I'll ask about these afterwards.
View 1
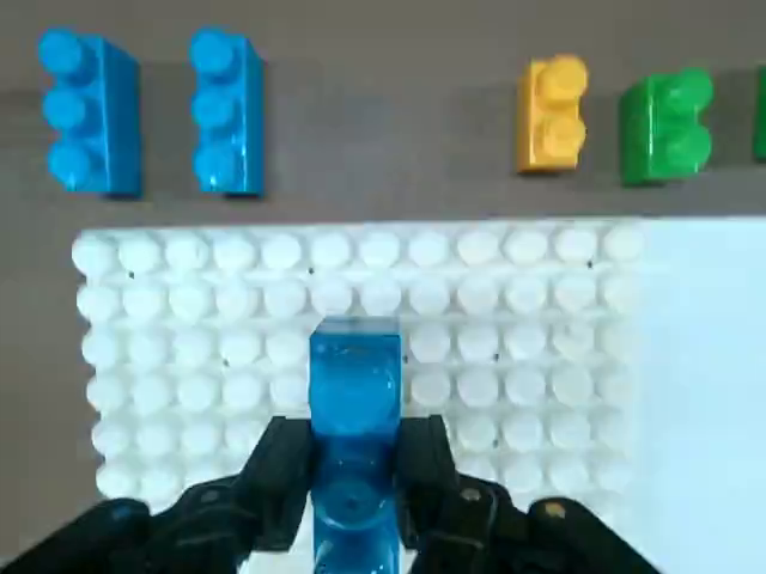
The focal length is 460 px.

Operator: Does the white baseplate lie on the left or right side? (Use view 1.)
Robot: Right.
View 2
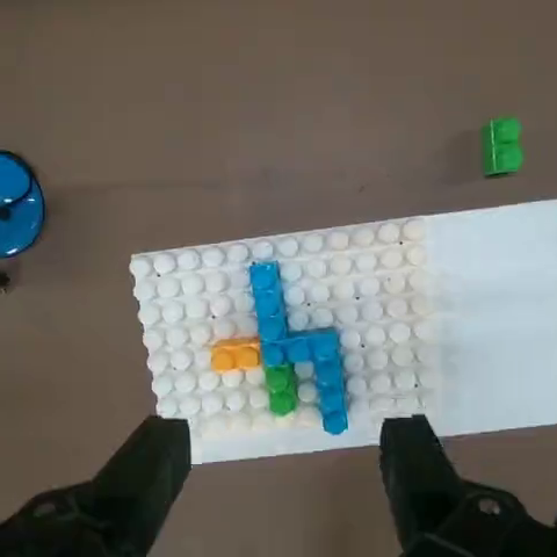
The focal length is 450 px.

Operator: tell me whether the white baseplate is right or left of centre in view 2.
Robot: Right.
